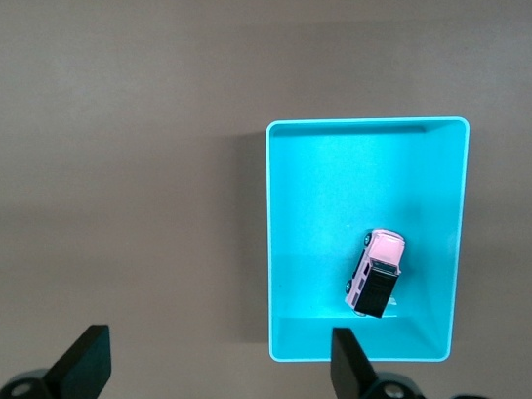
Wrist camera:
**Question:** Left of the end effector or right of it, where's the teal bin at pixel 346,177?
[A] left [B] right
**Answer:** [B]

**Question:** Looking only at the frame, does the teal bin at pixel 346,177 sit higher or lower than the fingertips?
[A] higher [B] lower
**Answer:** [A]

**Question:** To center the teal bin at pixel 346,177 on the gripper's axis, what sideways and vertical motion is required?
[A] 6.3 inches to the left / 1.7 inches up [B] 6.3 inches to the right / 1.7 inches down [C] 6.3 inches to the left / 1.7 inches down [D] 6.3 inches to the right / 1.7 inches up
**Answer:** [D]

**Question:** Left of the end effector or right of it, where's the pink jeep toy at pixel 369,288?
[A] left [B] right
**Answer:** [B]

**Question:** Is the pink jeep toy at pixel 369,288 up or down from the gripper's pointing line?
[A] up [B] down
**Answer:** [B]

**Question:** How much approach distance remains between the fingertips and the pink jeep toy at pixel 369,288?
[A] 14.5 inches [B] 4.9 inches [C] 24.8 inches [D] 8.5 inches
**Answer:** [A]

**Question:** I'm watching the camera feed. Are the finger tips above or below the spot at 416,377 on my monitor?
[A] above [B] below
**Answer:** [A]

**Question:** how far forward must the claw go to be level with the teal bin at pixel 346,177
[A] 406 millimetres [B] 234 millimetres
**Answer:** [A]

